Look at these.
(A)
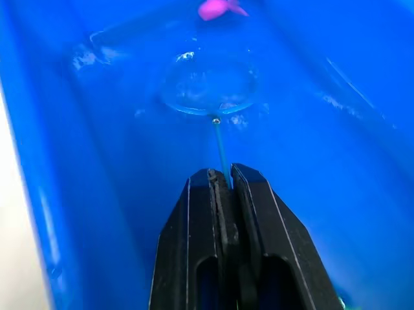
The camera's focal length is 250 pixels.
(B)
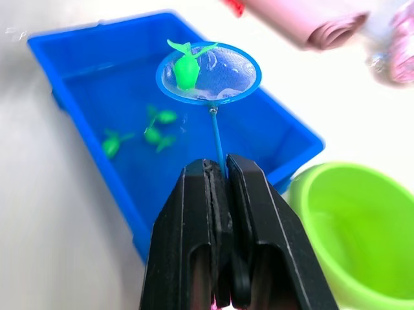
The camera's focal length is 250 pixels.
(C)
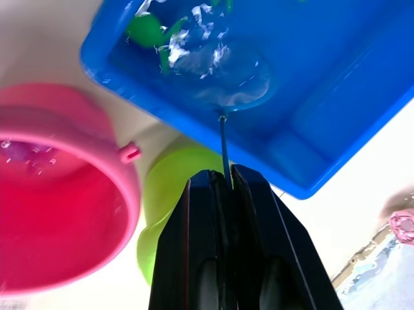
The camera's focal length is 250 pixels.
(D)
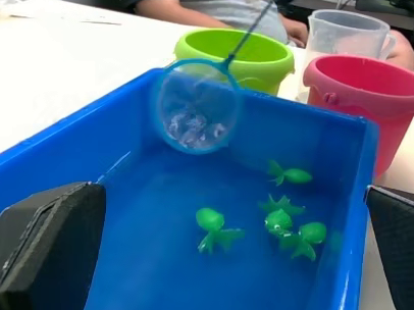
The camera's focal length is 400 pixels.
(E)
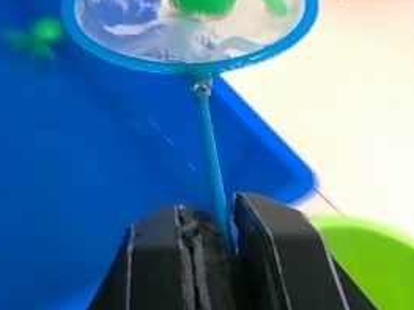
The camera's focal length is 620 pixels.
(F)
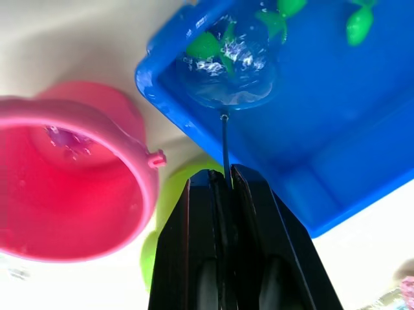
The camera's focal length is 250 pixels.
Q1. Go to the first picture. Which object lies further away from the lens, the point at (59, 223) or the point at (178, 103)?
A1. The point at (178, 103)

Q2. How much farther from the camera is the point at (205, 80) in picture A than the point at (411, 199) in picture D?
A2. 4 inches

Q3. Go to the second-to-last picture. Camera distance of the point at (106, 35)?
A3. Roughly 7 inches

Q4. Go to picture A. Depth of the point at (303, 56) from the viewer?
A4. Roughly 7 inches

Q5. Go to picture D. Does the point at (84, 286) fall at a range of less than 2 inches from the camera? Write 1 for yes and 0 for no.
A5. 0

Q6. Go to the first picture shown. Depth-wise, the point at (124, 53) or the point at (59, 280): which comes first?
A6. The point at (59, 280)

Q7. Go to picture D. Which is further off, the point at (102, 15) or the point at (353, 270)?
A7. The point at (102, 15)

